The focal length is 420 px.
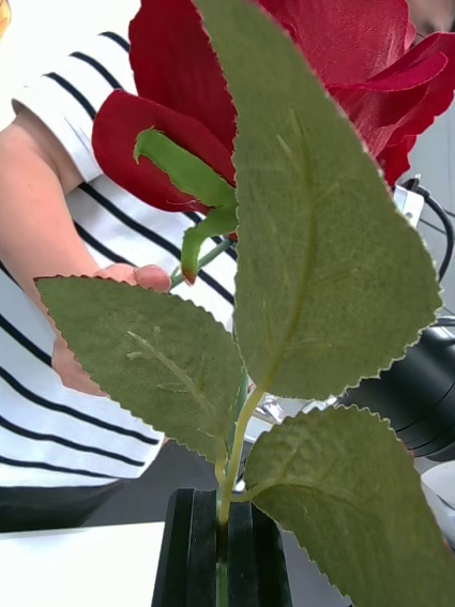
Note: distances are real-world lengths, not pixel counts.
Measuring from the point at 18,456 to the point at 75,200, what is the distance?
0.352m

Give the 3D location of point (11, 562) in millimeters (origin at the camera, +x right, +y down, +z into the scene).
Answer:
(-269, 323, 526)

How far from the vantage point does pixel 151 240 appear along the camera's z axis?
21.22 inches

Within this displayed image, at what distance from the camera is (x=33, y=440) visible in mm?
565

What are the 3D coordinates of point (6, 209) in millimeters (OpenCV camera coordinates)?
(-216, -93, 405)

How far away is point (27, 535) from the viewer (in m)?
0.574

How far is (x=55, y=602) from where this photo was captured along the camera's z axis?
1.741 feet

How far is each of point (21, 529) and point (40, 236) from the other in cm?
46.5

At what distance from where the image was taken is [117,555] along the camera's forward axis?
0.680 meters

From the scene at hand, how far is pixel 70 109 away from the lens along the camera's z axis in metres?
0.442

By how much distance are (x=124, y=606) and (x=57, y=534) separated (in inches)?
5.54

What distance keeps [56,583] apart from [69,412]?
0.219 m

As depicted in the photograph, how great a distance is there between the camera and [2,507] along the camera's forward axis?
0.601 meters

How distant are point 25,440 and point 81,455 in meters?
0.086

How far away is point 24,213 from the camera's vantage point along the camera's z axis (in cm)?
40.6

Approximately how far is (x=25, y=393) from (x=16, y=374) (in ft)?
0.094

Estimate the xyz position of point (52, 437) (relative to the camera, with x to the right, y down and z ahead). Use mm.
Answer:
(-238, 183, 575)

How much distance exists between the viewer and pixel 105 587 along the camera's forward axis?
2.001ft
